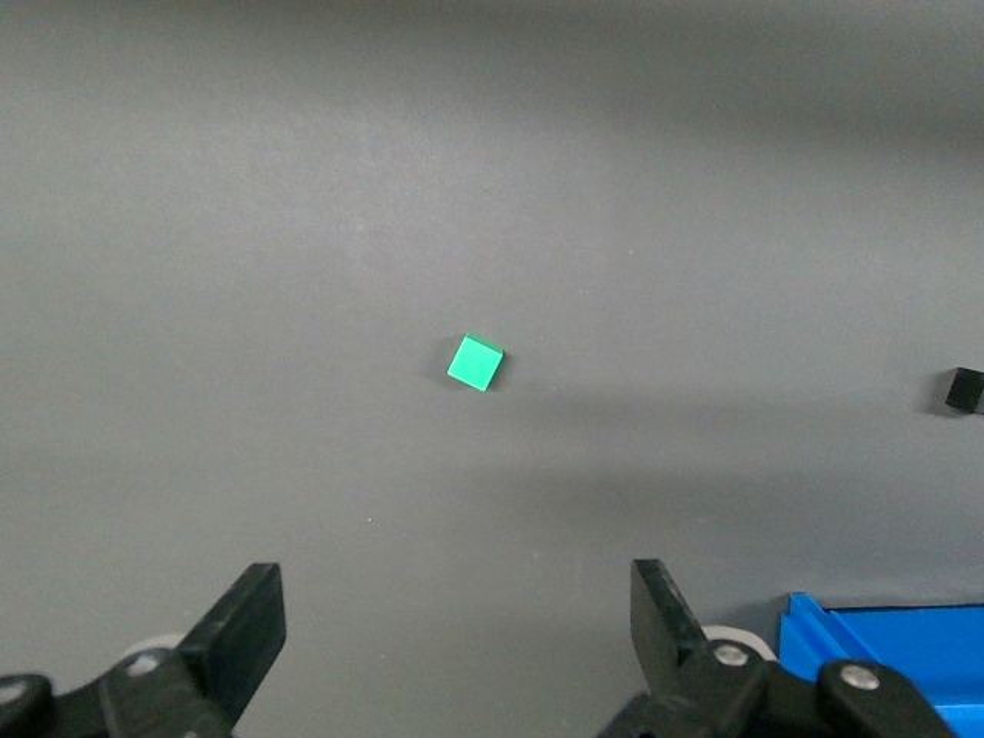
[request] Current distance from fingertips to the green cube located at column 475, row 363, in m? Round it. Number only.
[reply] 0.34
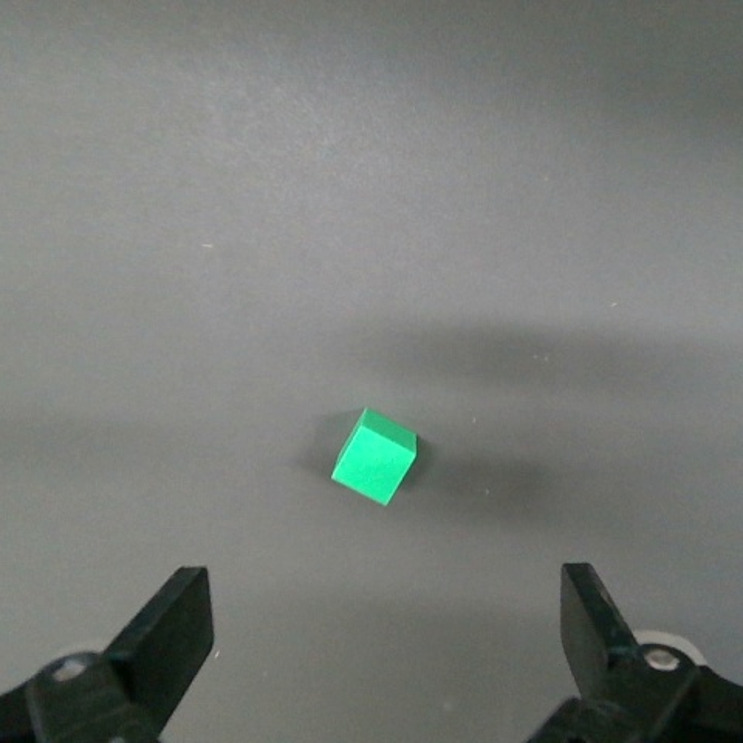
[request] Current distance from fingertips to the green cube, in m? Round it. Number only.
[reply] 0.16
